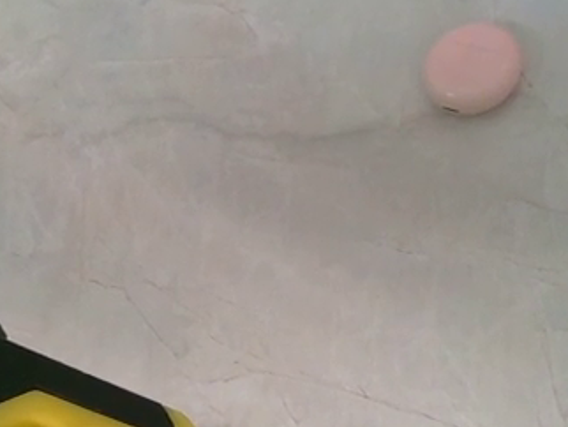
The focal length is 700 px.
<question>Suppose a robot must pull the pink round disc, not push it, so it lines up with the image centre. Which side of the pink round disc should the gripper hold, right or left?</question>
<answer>left</answer>
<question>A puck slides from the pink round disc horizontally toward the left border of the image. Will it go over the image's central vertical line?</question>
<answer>yes</answer>
